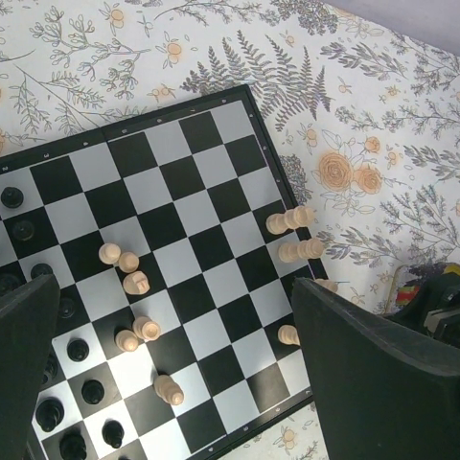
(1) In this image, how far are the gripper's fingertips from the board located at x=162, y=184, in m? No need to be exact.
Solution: Distance is 0.20m.
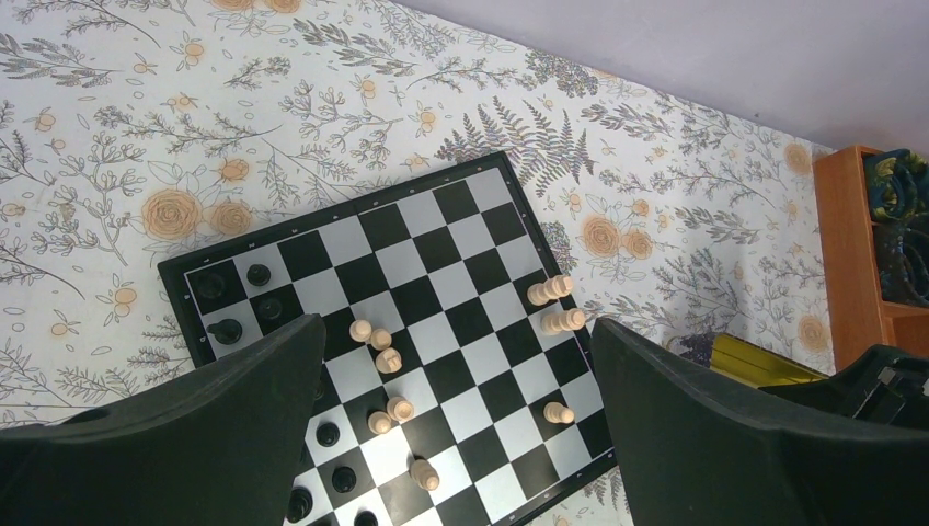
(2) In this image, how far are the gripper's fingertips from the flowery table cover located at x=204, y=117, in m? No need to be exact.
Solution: Distance is 0.33m.
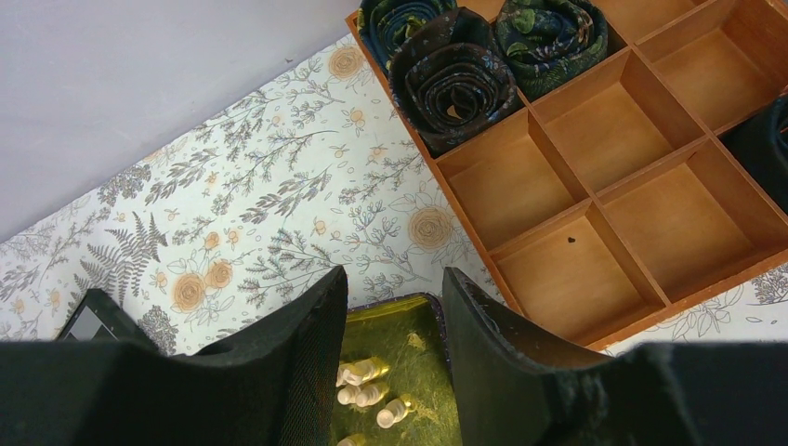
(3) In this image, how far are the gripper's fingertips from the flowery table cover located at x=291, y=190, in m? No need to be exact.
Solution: Distance is 0.28m.
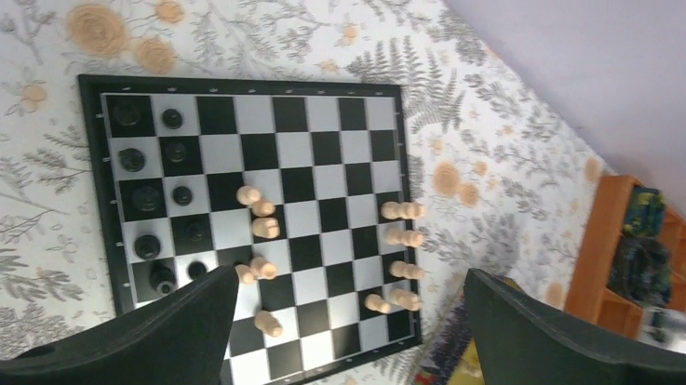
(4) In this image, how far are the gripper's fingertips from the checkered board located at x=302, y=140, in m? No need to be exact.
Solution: Distance is 0.24m.
